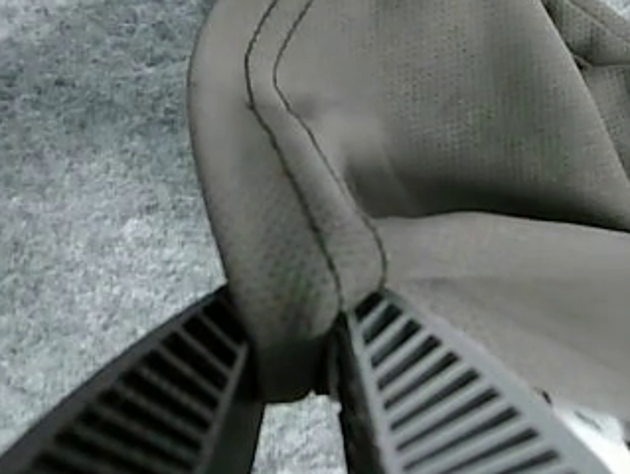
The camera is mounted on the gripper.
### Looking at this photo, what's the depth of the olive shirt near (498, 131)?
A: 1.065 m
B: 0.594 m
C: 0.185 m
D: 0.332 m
C

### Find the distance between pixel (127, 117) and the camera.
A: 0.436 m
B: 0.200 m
B

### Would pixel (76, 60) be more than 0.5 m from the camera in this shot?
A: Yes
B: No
B

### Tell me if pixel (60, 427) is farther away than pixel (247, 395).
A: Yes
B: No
B

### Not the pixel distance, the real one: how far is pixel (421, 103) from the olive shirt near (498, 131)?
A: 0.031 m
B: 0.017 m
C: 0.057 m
B

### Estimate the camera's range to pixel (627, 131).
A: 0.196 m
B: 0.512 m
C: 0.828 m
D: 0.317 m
A

